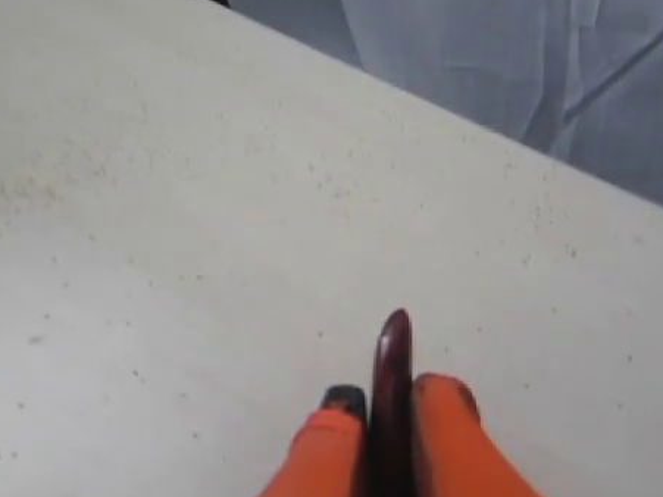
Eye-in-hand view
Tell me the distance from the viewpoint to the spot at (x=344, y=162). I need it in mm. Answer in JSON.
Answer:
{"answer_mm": 368}
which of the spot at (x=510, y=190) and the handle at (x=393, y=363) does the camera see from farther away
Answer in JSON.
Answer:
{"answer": "spot at (x=510, y=190)"}
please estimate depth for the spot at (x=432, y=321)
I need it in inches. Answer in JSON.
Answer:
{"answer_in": 11.6}
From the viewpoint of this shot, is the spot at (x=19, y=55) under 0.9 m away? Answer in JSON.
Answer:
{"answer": true}
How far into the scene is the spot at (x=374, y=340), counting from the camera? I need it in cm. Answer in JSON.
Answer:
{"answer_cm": 29.0}
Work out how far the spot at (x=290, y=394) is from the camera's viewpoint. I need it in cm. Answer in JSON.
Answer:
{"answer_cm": 27.6}
